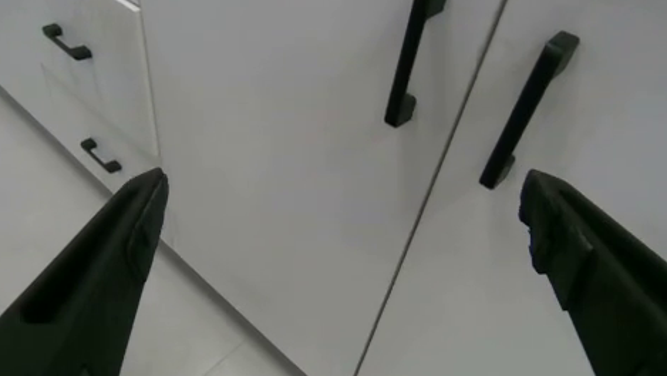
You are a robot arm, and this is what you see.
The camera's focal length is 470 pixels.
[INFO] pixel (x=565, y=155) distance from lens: 269 mm.
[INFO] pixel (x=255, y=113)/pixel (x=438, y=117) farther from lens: Pixel (x=255, y=113).
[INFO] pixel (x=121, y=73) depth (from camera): 611 mm.
